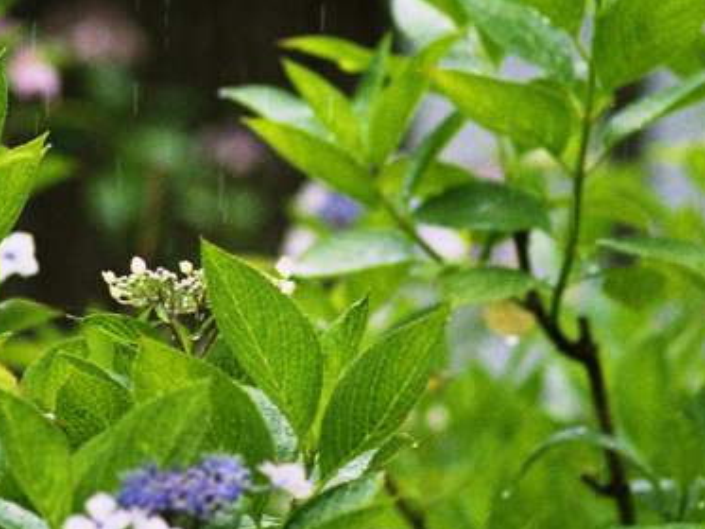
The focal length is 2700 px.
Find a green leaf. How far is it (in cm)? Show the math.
Position in the image: (267, 335)
Opposite edges: (206, 240), (314, 418)
Apparent span = sqrt((314 - 206)^2 + (418 - 240)^2) = 208 px
Actual span ≈ 9.5 cm
Depth = focal length * actual span / apparent span = 2700 * 9.5 / 208 = 123.3 cm
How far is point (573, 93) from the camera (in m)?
1.536
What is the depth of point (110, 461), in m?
1.098
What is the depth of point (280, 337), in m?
1.234
